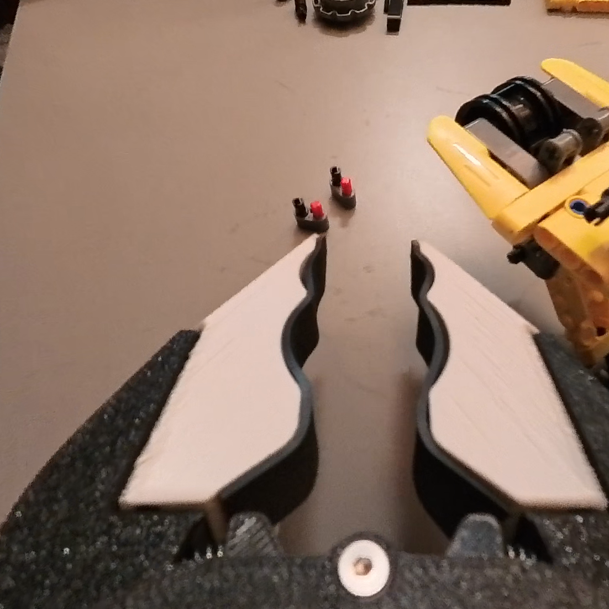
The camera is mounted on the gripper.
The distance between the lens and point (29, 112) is 0.280 metres.
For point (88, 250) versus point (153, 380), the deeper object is point (88, 250).
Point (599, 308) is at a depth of 0.140 metres.
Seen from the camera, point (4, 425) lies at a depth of 0.197 metres.
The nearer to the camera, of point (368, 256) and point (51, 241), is point (368, 256).
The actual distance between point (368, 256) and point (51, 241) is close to 0.153 metres.
